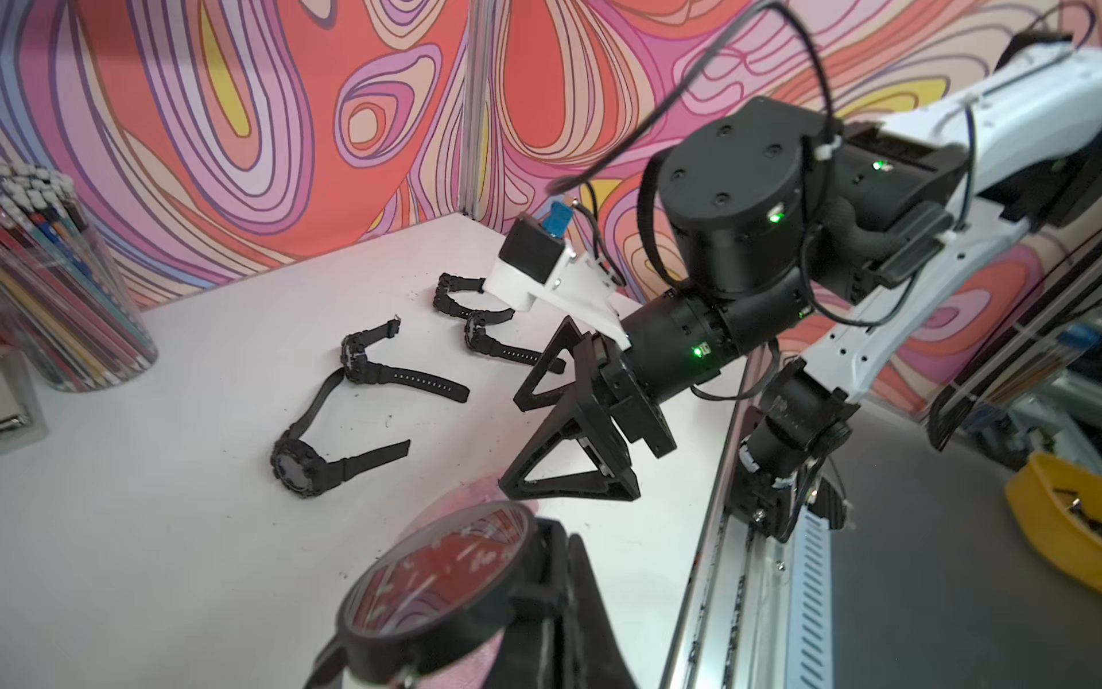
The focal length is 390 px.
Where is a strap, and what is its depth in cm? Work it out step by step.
Pixel: (403, 376)
Edges: (379, 372), (468, 393)
Size in the image = sqrt((468 - 379)**2 + (393 - 372)**2) = 91 px
Physical size ~ 10.9 cm
Depth = focal length * physical size / size in the image = 390 * 10.9 / 91 = 46.7 cm
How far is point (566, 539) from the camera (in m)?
0.089
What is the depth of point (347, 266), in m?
0.656
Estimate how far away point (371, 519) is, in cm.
35.6
